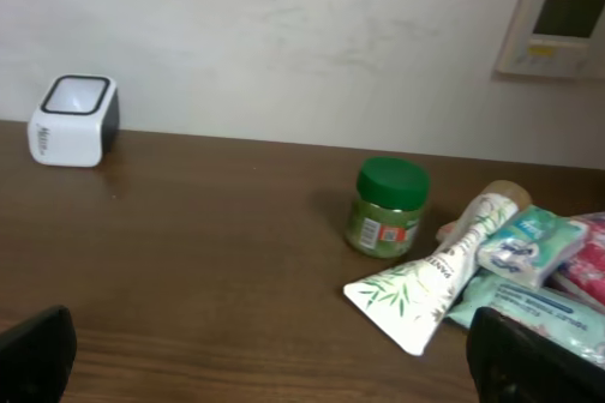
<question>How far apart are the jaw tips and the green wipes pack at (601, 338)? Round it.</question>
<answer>12 in.</answer>
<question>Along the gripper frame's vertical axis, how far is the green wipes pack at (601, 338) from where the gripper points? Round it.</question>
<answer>6 in down.</answer>
